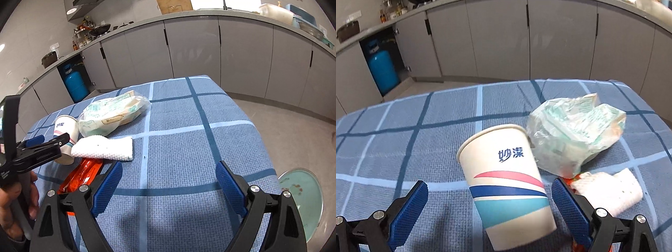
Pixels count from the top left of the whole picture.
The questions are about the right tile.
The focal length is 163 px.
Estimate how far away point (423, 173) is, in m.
0.19
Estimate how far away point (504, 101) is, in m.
0.27
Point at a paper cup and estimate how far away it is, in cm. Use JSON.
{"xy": [505, 184], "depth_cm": 10.6}
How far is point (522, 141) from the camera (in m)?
0.13
